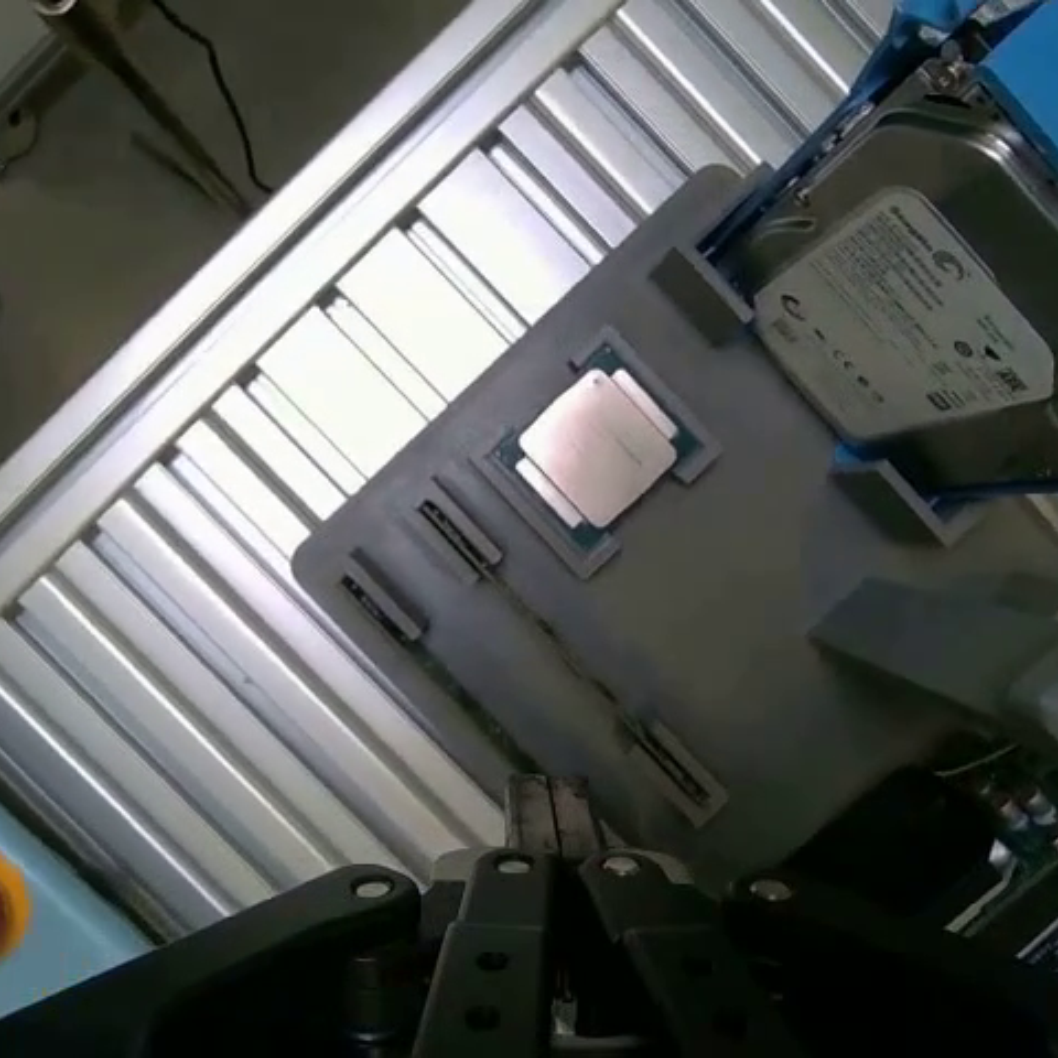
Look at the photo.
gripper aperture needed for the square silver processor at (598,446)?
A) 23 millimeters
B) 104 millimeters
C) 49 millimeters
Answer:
C)
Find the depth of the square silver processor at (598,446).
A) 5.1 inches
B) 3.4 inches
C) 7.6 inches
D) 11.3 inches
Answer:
D)
